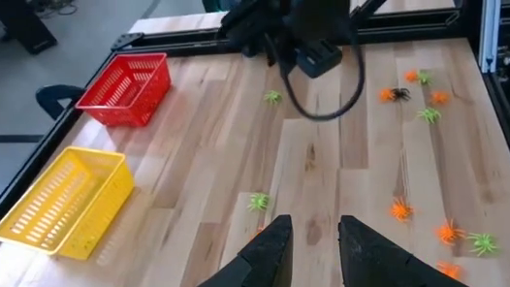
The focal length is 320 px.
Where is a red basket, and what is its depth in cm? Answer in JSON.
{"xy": [136, 101], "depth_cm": 52.4}
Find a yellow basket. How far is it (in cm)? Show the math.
Position in the image: (56, 222)
Edges: (36, 248), (118, 153)
Size in pixels = sqrt((118 - 36)**2 + (248 - 153)**2) = 125 px
Physical size ~ 16.9 cm
Depth = focal length * physical size / size in pixels = 320 * 16.9 / 125 = 43.3 cm
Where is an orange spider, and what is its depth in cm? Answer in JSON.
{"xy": [448, 233], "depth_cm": 36.1}
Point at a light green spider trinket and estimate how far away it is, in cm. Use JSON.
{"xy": [259, 203], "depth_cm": 42.5}
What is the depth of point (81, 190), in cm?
48.1
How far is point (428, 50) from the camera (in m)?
0.57
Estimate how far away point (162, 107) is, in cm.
58.6
